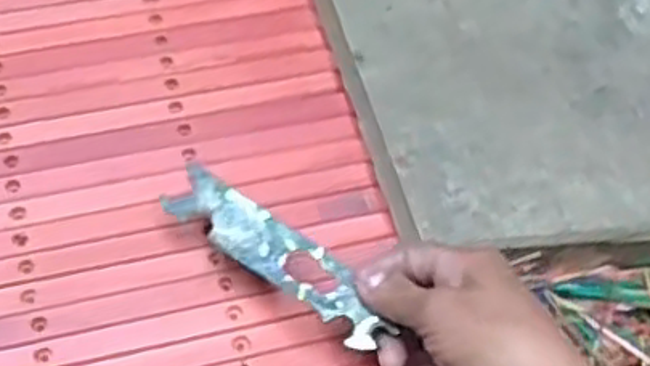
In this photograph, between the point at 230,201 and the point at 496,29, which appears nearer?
the point at 230,201

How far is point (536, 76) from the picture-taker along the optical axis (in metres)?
1.03

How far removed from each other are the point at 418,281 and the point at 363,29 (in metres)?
0.66

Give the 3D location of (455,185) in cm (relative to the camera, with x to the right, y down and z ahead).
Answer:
(13.2, 0.3, 94.3)

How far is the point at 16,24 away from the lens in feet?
1.77

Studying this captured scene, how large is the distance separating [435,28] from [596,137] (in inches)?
8.44

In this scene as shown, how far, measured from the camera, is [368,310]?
1.409 ft

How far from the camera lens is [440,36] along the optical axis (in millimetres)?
1043

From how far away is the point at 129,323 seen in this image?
460 millimetres

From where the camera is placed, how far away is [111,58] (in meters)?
0.54

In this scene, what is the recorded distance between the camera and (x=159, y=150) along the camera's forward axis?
509mm

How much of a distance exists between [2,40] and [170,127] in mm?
117

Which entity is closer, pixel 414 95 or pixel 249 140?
pixel 249 140

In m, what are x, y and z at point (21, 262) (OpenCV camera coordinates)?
(-0.157, 0.041, 0.465)

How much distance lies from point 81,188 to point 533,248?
18.61 inches

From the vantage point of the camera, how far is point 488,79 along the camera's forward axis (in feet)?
3.35

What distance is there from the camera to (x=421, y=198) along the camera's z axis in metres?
0.94

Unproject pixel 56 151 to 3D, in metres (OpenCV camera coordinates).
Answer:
(-0.149, -0.018, 0.501)

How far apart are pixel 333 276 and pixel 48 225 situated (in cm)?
15.7

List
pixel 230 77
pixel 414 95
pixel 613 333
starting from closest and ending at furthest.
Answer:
pixel 230 77 < pixel 613 333 < pixel 414 95

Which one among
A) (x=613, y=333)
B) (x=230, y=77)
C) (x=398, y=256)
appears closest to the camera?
(x=398, y=256)

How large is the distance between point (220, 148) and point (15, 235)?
0.399 ft

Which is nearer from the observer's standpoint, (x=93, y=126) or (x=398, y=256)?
(x=398, y=256)
